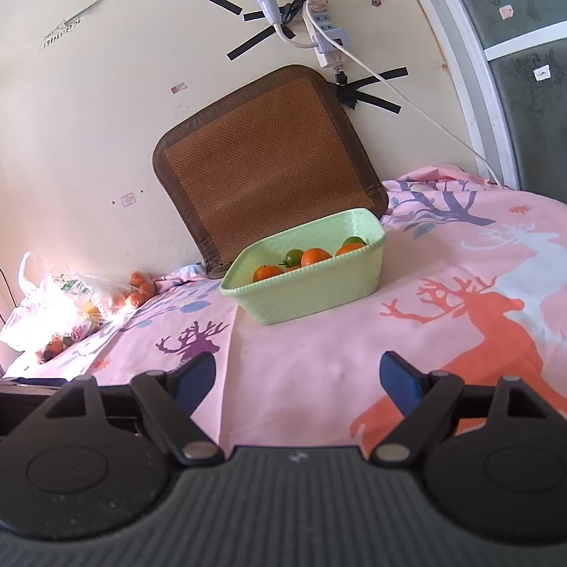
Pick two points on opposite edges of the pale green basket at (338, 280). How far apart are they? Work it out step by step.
Real size: about 14.5 cm
Opposite edges: (227, 296), (383, 244)
Size in pixels = sqrt((383 - 227)^2 + (296 - 244)^2) = 164 px
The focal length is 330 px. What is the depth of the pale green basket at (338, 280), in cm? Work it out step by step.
Depth = focal length * real size / size in pixels = 330 * 14.5 / 164 = 29.2 cm
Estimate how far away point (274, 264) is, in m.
0.431
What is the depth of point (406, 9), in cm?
47.6
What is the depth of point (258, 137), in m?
0.562
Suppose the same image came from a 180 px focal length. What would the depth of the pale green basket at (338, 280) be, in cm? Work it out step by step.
Depth = focal length * real size / size in pixels = 180 * 14.5 / 164 = 15.9 cm
